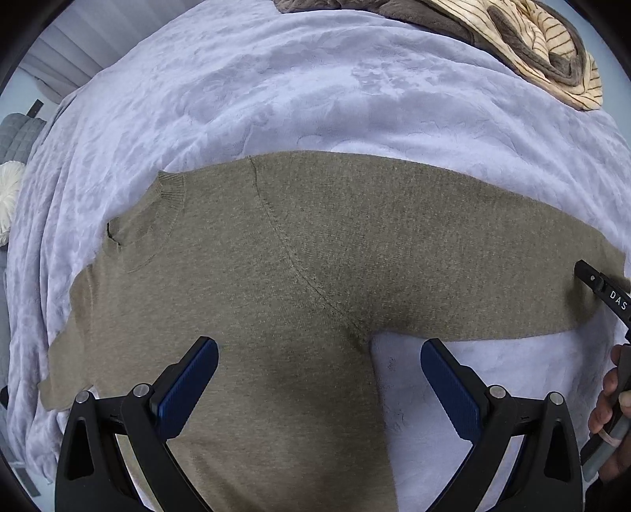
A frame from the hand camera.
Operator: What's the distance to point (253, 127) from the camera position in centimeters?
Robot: 20.3
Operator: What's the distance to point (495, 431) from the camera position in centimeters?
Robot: 4.4
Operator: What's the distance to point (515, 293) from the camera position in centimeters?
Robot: 14.9
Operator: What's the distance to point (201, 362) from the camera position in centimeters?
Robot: 9.1
